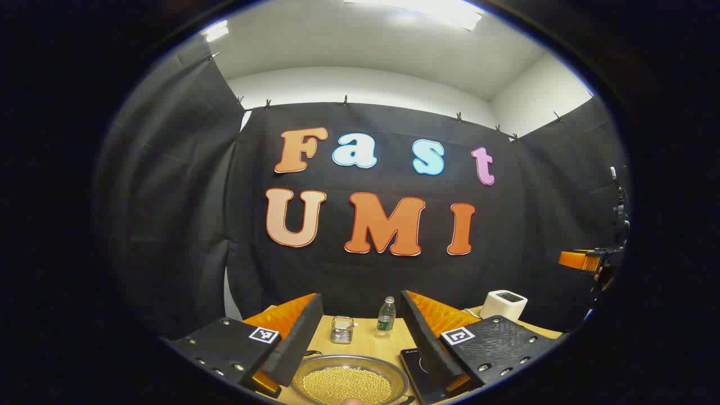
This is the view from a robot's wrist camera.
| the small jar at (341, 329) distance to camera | 19.9 in |
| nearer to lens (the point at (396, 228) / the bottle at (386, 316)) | the bottle at (386, 316) |
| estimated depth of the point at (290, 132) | 35.0 in |
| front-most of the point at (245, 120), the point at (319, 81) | the point at (245, 120) |
